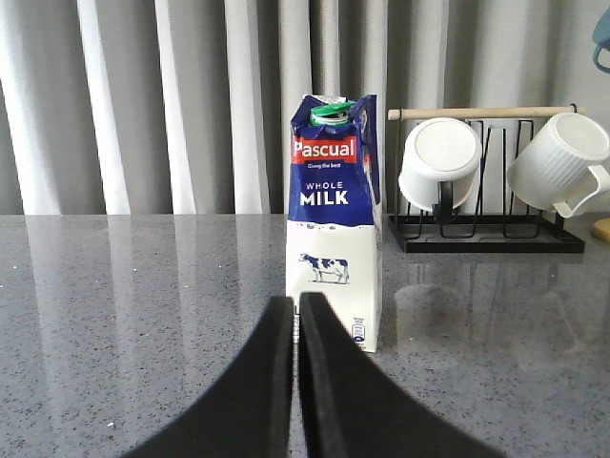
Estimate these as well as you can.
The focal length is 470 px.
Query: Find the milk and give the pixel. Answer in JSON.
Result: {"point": [336, 220]}
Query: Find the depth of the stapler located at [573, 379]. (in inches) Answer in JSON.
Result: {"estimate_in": null}
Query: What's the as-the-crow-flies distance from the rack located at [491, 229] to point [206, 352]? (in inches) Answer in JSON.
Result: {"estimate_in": 18.2}
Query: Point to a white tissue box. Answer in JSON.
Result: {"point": null}
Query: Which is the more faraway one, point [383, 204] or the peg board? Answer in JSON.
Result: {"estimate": null}
